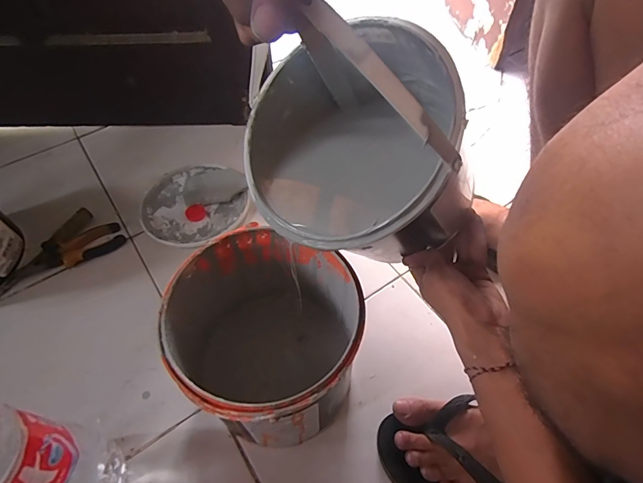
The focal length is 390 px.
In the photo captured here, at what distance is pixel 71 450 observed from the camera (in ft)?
1.053

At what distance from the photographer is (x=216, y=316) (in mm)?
476

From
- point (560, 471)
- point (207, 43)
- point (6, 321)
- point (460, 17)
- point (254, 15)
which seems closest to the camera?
point (254, 15)

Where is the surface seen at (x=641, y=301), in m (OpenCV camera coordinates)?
(0.085, 0.016, 0.103)

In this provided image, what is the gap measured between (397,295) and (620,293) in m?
0.450

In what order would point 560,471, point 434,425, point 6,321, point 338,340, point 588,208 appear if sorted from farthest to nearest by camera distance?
point 6,321, point 338,340, point 434,425, point 560,471, point 588,208

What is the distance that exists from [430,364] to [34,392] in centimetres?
49.4

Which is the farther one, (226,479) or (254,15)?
(226,479)

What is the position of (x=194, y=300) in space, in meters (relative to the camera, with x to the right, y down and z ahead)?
(-0.154, 0.071, 0.471)

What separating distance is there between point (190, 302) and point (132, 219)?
0.248 meters

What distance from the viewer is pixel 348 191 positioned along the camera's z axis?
36.1cm

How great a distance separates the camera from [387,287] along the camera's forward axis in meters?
0.560

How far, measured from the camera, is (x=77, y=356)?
512mm

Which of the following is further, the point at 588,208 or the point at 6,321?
the point at 6,321

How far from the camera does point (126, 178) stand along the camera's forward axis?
68.1 cm

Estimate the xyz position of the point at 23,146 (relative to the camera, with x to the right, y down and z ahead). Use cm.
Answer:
(-55.3, -17.5, 72.4)

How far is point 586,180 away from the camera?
112 millimetres

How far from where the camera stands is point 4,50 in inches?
25.55

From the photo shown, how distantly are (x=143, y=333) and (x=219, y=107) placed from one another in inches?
17.17

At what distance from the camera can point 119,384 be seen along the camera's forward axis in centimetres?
48.4

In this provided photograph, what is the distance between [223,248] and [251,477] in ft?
0.836

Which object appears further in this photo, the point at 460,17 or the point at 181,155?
the point at 460,17

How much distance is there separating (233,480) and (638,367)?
16.77 inches
